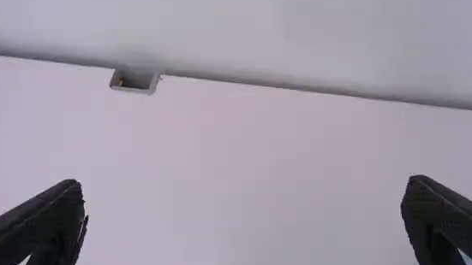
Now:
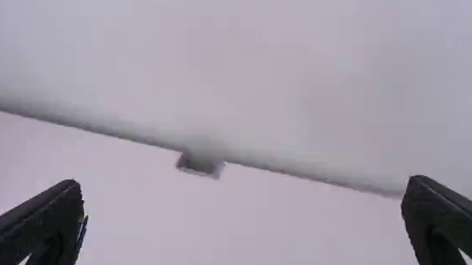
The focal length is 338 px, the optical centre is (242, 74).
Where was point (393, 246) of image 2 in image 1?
[330, 144]
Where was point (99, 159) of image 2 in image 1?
[27, 86]
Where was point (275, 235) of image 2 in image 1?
[213, 145]
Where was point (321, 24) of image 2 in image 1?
out of view
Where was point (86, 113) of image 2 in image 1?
[5, 37]
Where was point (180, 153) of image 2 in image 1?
[112, 70]
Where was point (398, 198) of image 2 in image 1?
[341, 96]
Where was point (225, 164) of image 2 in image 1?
[162, 78]
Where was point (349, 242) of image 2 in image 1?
[287, 144]
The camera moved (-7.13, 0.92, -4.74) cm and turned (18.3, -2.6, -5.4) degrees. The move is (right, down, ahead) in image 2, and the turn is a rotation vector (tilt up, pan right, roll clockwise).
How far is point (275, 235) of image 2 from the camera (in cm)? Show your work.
Same point in image 1: (213, 145)
Lens distortion: small
Without the rotation = (213, 145) rotated by (-18.3, 2.6, 5.4) degrees = (213, 267)
Parallax in x = 213 - 275 = -62 px
Pixels from centre = 213 - 242 = -29 px
Depth = (focal length × move right - pixels from centre × move ahead) / parallax = (338 × (-7.13) - (-29) × (-4.74)) / (-62) = (-2409.94 - 137.46) / (-62) = -2547.4 / (-62) = 41.1 cm
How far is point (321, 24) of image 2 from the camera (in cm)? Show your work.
Same point in image 1: out of view, so can't triangulate
Depth ≈ 33.1 cm
